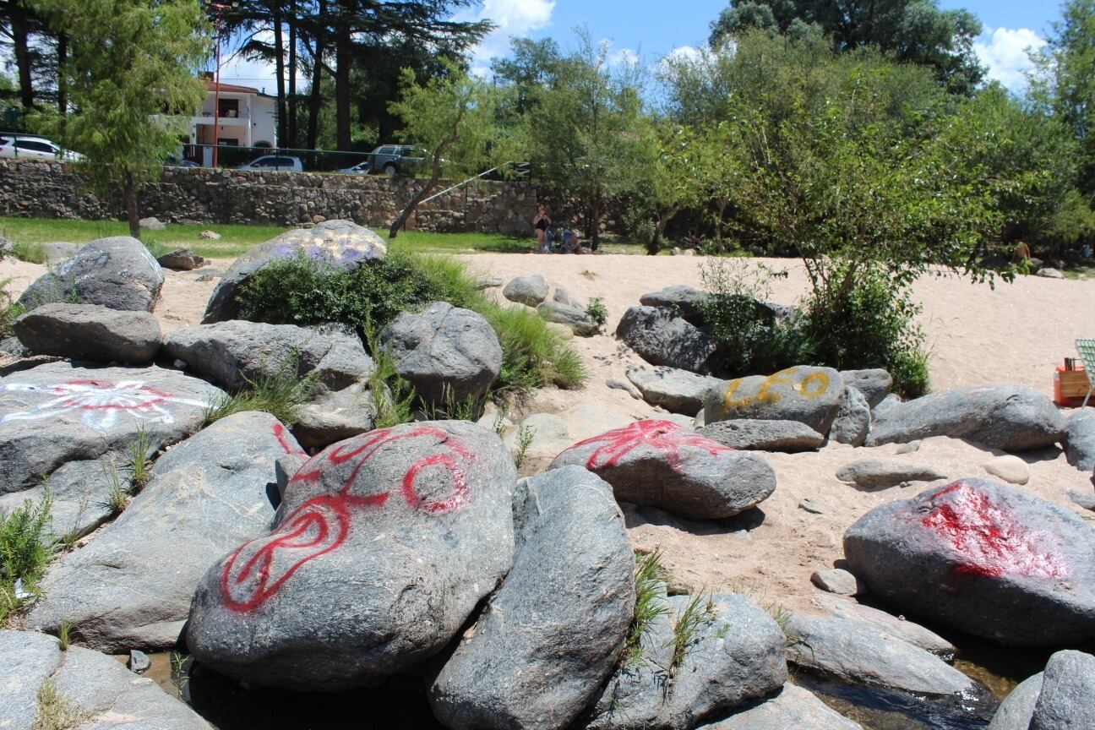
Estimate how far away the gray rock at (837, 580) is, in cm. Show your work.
Edge pixels: (810, 575), (865, 588)
True size ~ 36.4 cm
Apparent size = sqrt((865 - 810)**2 + (588 - 575)**2) = 57 px
Focal length ~ 920 px
Distance from the camera = focal length * true size / apparent size = 920 * 36.4 / 57 = 587.5 cm
